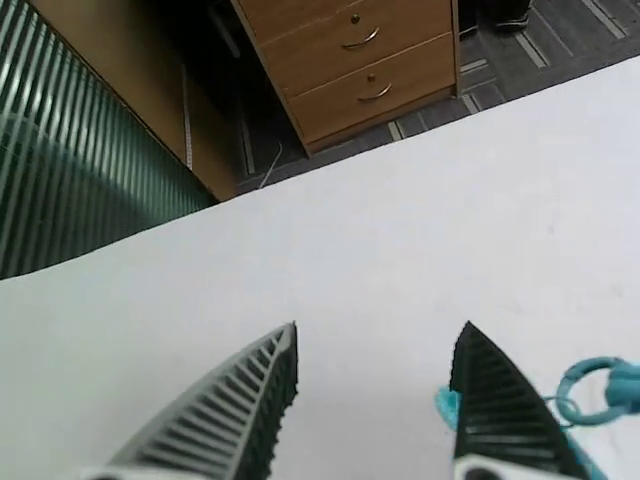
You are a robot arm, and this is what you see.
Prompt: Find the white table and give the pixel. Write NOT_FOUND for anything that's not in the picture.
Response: <400, 219>

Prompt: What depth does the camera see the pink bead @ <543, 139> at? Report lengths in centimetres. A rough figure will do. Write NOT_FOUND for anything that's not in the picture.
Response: NOT_FOUND

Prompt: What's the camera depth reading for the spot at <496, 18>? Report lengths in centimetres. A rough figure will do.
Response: 159 cm.

